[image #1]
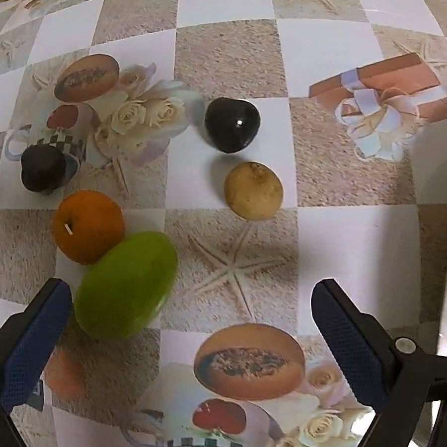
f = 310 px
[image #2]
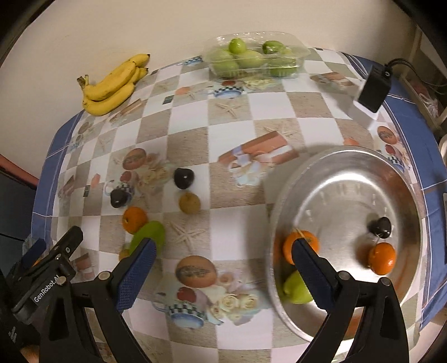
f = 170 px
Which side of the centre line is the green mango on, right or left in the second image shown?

Right

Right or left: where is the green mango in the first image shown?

Left

